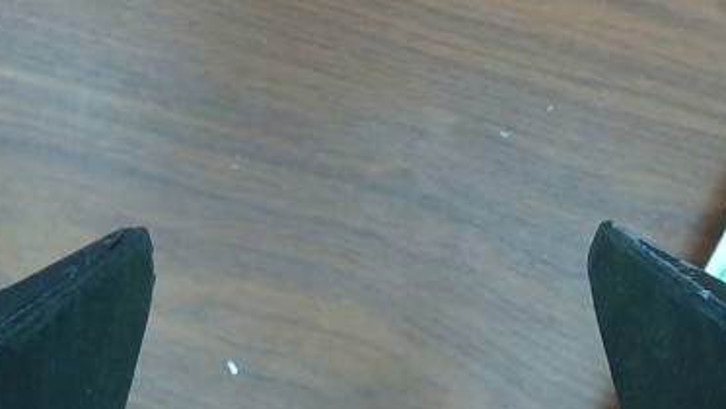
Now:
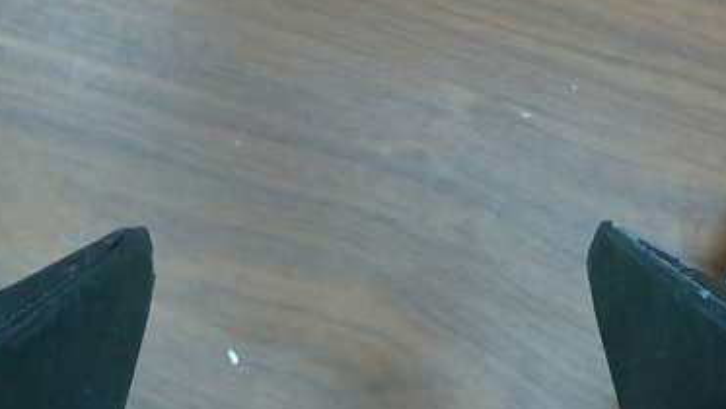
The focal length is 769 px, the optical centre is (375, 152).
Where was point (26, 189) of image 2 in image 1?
[36, 213]
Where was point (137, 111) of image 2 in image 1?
[140, 138]
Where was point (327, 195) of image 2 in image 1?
[320, 213]
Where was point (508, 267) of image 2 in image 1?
[491, 278]
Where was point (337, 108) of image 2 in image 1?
[328, 131]
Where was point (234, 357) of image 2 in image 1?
[234, 368]
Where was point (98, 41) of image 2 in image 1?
[103, 73]
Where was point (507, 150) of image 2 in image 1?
[487, 168]
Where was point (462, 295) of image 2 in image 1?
[448, 305]
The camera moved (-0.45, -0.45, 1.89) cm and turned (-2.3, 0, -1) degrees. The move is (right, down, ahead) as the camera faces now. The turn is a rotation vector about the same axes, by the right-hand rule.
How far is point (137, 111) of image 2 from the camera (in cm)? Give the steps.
Same point in image 1: (140, 138)
Lens distortion: small
Corrected for the turn = (140, 138) rotated by (2.3, 0, 1) degrees = (140, 103)
Parallax in y = 103 − 111 = -8 px, too small to triangulate
Depth by eye ≈ 29.0 cm
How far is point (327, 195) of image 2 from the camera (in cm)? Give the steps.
Same point in image 1: (320, 213)
Lens distortion: small
Corrected for the turn = (320, 213) rotated by (2.3, 0, 1) degrees = (319, 181)
Parallax in y = 181 − 195 = -14 px
Pixels from centre = 181 − 152 = 29 px
Depth = (focal length × move down − pixels from centre × move ahead) ÷ parallax = (769 × (-0.45) − 29 × 1.89) ÷ (-14) = (-346.05 − 54.81) ÷ (-14) = -400.86 ÷ (-14) = 28.6 cm
